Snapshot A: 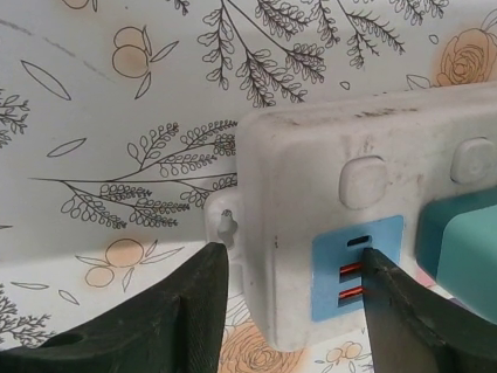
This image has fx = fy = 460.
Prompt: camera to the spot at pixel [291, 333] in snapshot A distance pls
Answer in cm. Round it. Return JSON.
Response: {"answer_cm": 15}

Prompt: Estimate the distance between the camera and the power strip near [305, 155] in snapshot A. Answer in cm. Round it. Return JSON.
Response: {"answer_cm": 12}

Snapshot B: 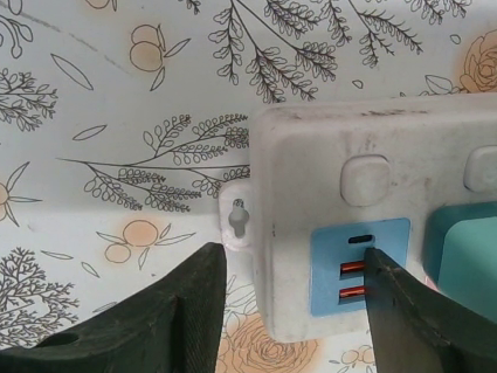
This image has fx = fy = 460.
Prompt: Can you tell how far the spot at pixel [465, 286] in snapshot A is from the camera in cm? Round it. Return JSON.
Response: {"answer_cm": 13}

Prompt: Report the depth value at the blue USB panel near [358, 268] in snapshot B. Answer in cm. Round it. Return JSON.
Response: {"answer_cm": 15}

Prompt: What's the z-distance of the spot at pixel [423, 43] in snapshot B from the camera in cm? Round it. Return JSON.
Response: {"answer_cm": 15}

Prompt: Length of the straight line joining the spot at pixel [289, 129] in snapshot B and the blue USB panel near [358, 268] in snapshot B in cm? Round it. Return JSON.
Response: {"answer_cm": 5}

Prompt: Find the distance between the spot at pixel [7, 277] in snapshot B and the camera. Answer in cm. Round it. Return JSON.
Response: {"answer_cm": 16}

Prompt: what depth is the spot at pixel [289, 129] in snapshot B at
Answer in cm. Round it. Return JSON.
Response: {"answer_cm": 13}

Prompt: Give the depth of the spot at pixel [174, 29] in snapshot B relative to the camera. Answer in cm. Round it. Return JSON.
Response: {"answer_cm": 14}

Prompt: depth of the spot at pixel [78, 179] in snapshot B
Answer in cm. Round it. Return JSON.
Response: {"answer_cm": 15}

